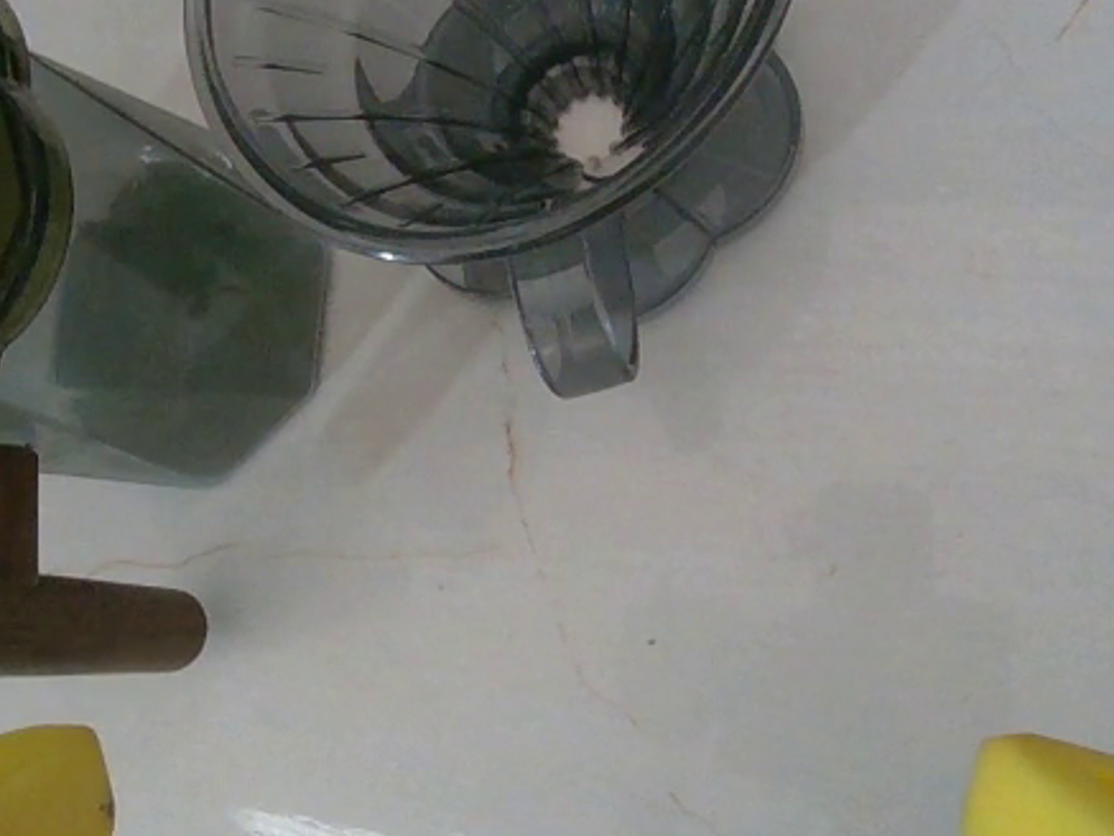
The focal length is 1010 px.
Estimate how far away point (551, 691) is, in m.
0.225
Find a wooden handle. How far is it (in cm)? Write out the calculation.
Pixel: (31, 615)
Edges: (36, 454), (36, 676)
Apparent size = 676 - 454 = 222 px
Real size ≈ 4.3 cm
Depth = focal length × real size / apparent size = 1010 × 4.3 / 222 = 19.6 cm
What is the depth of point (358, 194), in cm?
17.3
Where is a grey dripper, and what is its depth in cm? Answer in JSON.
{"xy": [477, 16], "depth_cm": 21.4}
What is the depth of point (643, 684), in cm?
21.9
